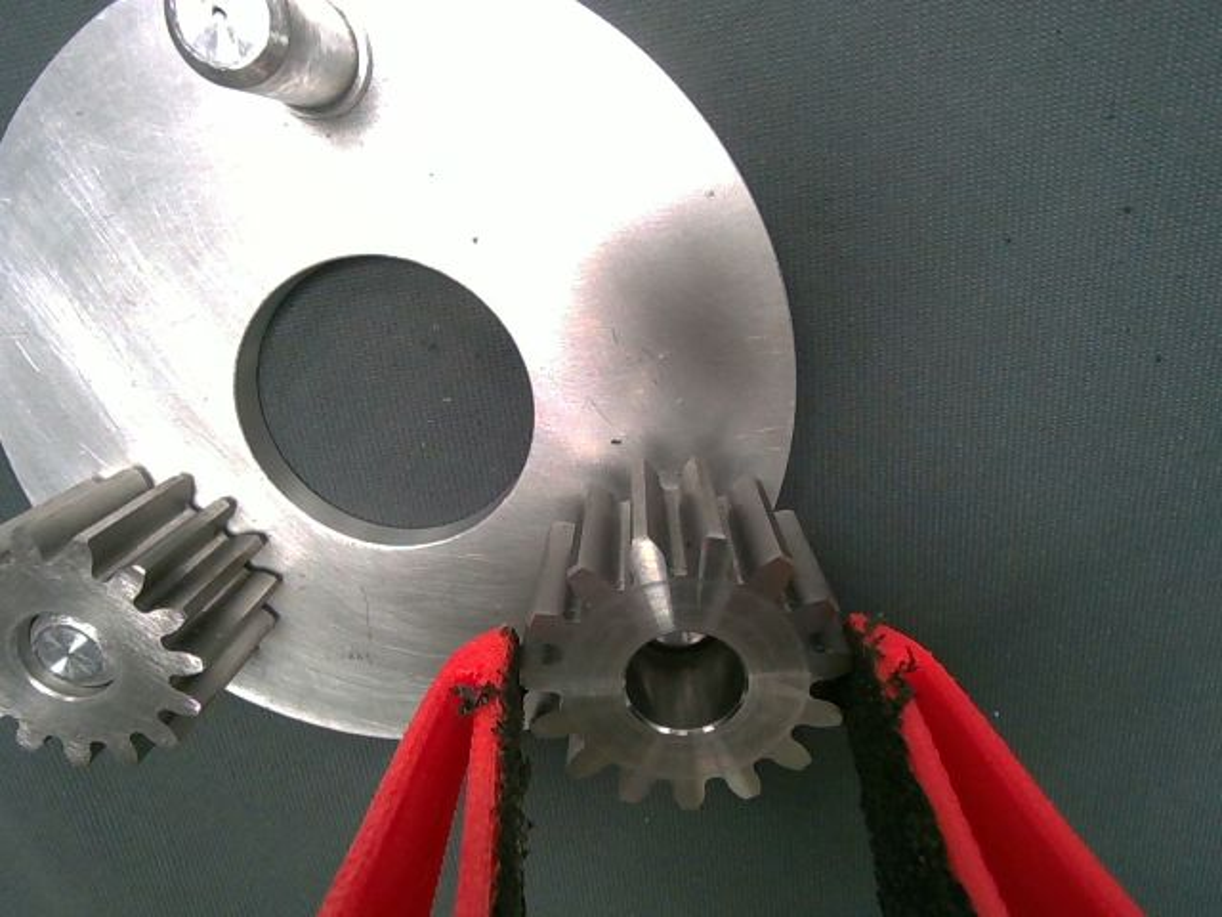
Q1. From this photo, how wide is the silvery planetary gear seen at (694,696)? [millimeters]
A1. 38

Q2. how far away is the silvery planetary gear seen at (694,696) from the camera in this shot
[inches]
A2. 3.8

